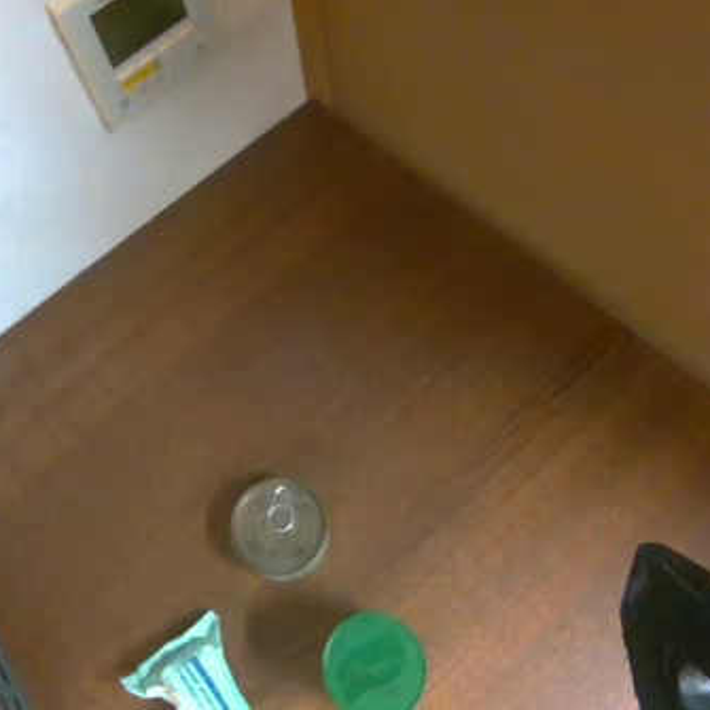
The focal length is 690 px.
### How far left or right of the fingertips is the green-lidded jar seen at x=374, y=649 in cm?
6.1cm right

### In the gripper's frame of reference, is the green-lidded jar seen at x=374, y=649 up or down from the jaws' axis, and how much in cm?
29.8cm down

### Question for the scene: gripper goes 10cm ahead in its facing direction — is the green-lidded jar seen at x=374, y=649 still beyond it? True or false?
True

